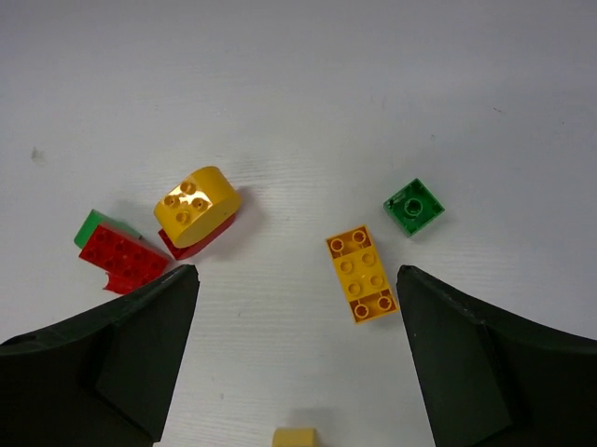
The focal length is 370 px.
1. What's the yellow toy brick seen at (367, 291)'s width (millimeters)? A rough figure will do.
30 mm
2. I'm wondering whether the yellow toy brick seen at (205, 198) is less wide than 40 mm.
no
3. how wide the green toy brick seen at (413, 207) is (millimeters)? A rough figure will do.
32 mm
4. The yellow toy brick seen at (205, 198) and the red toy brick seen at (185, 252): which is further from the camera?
the red toy brick
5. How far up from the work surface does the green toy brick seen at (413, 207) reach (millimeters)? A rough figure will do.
22 mm
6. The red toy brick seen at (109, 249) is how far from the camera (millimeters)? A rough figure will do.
296 mm
